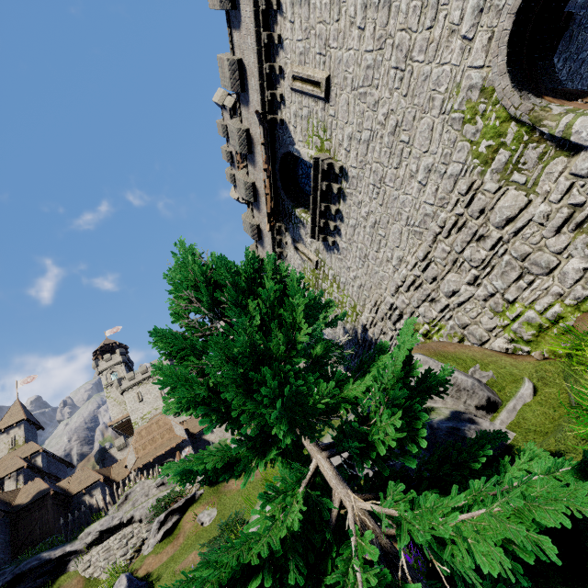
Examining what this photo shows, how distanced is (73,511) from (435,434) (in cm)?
3856

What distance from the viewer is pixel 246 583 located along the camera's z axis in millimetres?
2557

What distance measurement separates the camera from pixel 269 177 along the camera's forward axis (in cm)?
1552

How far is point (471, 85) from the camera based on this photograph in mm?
7156

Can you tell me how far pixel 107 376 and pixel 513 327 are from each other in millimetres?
75154

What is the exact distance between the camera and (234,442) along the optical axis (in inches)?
137

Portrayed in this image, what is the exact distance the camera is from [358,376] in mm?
4203

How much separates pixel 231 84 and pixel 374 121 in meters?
8.98

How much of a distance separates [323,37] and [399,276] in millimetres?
8812

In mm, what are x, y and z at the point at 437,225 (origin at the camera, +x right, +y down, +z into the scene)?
(4589, -2184, 9383)

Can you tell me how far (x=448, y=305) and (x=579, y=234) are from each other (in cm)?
392

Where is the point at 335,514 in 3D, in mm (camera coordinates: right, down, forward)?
(437, 2310, 3074)

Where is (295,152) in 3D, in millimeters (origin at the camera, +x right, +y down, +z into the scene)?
(65, -6667, 13898)

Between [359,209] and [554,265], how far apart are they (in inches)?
274

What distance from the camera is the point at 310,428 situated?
321 centimetres

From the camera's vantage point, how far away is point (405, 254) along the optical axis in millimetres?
11148

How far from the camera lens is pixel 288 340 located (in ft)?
13.5

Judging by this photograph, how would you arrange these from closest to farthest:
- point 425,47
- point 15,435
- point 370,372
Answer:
point 370,372
point 425,47
point 15,435

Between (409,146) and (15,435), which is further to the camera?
(15,435)

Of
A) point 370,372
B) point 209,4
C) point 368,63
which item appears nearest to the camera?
point 370,372

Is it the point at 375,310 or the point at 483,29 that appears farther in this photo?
the point at 375,310

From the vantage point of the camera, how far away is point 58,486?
31547mm

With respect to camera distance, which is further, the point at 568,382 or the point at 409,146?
the point at 409,146
